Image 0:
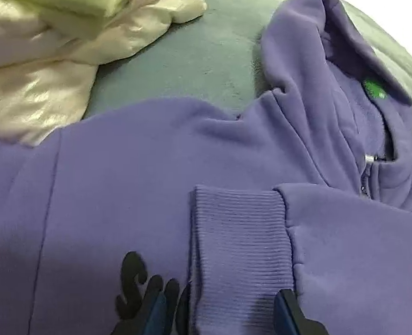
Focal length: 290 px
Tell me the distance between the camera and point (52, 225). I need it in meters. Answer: 0.114 metres
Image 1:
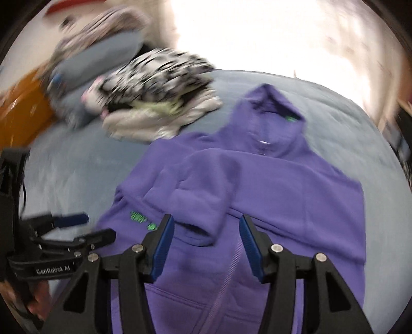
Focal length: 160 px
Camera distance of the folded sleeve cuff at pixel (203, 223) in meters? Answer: 0.207 metres
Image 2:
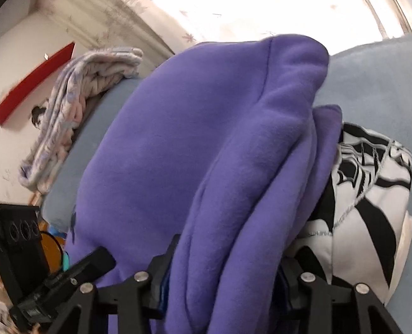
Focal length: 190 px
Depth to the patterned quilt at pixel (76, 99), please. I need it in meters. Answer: 0.464 metres
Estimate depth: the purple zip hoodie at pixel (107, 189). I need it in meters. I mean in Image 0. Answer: 0.136 metres
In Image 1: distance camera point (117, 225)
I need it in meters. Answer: 0.223 metres
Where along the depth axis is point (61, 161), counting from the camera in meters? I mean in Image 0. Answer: 0.136 metres
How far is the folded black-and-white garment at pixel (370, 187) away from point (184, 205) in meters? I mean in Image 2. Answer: 0.120 metres
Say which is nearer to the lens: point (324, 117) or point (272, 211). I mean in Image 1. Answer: point (272, 211)
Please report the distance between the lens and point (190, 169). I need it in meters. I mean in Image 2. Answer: 0.122 metres
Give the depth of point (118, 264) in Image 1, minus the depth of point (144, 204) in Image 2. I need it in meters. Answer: -0.063 metres
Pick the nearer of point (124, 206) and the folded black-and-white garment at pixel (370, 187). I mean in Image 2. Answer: the folded black-and-white garment at pixel (370, 187)
